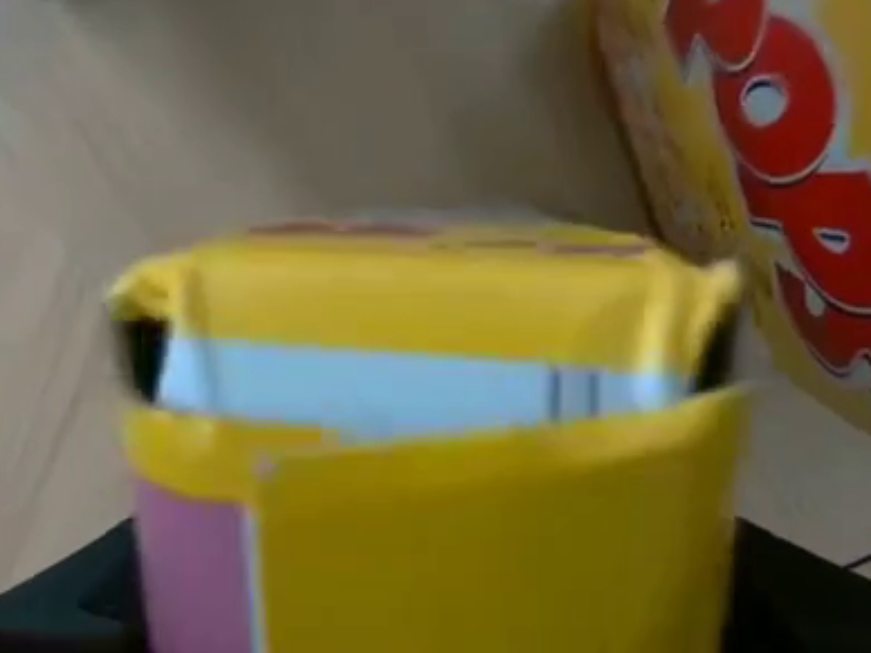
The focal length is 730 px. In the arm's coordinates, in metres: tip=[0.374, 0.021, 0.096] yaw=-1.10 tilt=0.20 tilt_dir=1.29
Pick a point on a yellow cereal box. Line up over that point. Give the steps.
Yellow cereal box: at (434, 548)
Spot straight below the gripper: (428, 480)
Error right in the picture: about 0.004 m
Error up in the picture: about 0.016 m (measured parallel to the ground, though from here the point appears below the landing spot)
Picture right, in the arm's axes = (cos(yaw), sin(yaw)) = (cos(-1.10), sin(-1.10)) = (0.454, -0.891)
Picture up, in the arm's axes = (-sin(yaw), cos(yaw)) = (0.891, 0.454)
Move = error right * picture right + error up * picture up = 0.004 * (0.454, -0.891) + 0.016 * (0.891, 0.454) = (0.016, 0.004) m
New position = tip + move = (0.374, 0.021) + (0.016, 0.004) = (0.390, 0.025) m
Length of the move = sqrt(0.016^2 + 0.004^2) = 0.016 m
Already lined up (within 0.02 m)? 0.016 < 0.02, so yes
